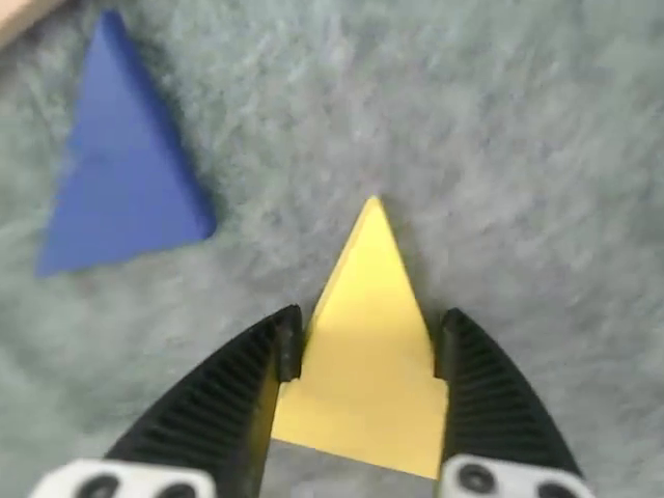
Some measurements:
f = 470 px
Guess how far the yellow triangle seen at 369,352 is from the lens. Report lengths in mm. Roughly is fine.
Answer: about 117mm
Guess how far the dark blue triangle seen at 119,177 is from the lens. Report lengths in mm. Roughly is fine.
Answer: about 100mm
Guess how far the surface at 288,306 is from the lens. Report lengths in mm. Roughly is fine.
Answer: about 120mm
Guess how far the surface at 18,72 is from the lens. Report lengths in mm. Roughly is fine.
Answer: about 101mm
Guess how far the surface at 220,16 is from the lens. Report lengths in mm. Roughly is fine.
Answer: about 93mm
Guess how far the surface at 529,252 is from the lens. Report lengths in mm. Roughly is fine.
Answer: about 112mm
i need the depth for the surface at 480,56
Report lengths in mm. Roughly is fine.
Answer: about 93mm
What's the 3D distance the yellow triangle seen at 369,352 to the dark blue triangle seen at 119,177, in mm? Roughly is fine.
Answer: about 70mm
